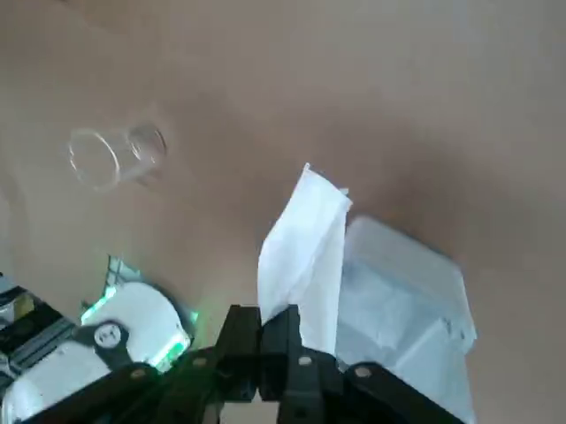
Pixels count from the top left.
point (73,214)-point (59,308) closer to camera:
Point (73,214).
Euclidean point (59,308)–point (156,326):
36 centimeters.
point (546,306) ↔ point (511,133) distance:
20 centimeters.
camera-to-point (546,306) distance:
39 centimeters.
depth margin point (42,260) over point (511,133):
38 centimeters.
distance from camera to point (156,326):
57 centimeters.
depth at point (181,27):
41 centimeters.
